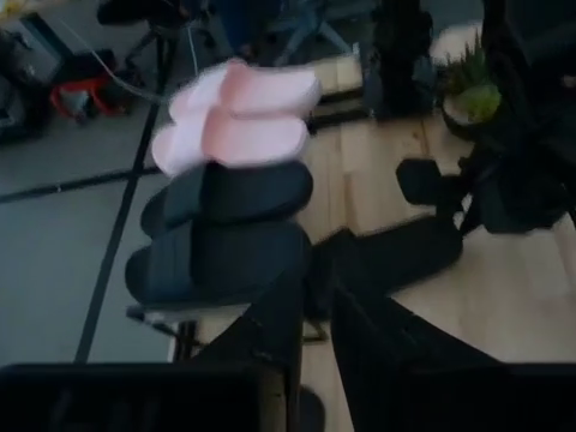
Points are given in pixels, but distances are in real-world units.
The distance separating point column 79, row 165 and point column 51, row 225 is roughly 0.45m.
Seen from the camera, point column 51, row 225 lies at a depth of 2.24m.
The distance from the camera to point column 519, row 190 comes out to 0.38m.
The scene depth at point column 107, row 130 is 2.60m.
